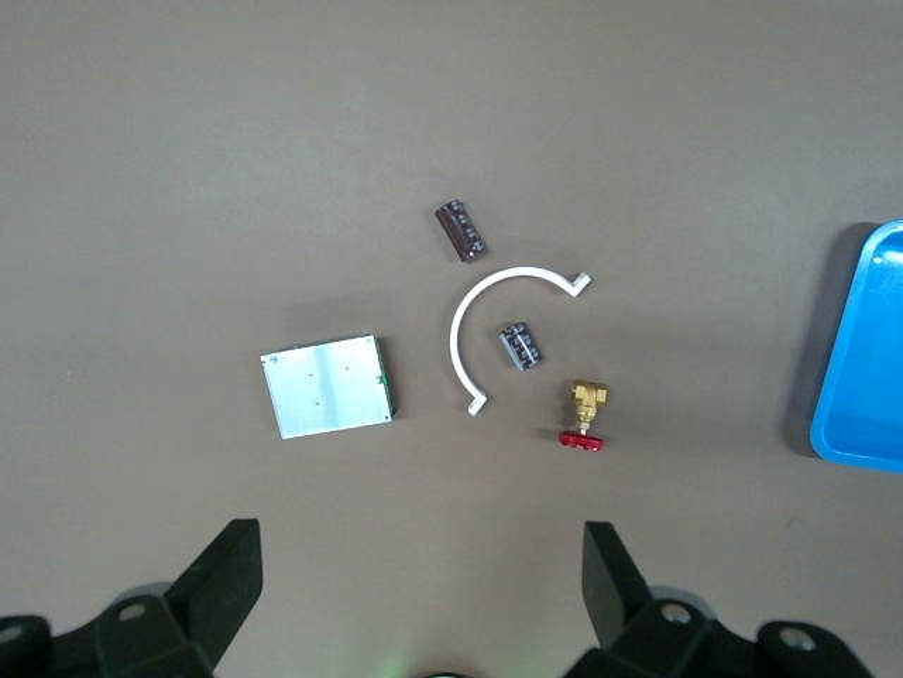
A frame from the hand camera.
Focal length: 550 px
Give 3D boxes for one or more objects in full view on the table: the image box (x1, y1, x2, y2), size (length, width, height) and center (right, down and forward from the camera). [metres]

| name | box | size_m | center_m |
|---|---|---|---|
| white curved plastic part | [450, 267, 591, 415] | [0.194, 0.093, 0.024] | [0.052, -0.019, 0.607] |
| brass valve | [573, 380, 607, 435] | [0.054, 0.035, 0.029] | [0.152, 0.075, 0.614] |

